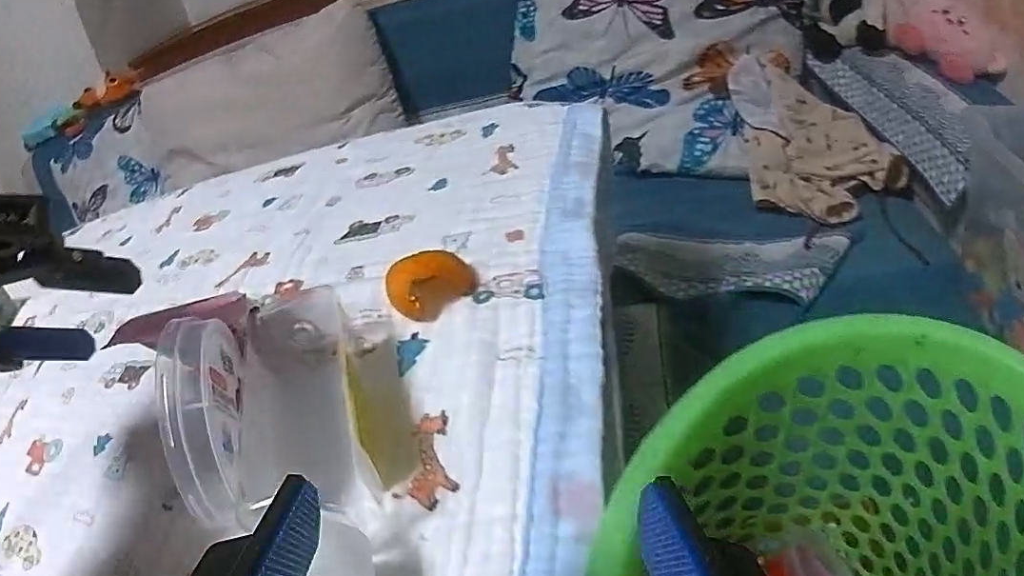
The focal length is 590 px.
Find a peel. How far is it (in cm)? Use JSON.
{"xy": [426, 283], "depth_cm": 32.0}
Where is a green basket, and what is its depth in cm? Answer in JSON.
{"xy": [902, 331], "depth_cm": 22.3}
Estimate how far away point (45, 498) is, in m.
0.287
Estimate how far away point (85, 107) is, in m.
1.311
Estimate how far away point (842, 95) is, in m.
0.884
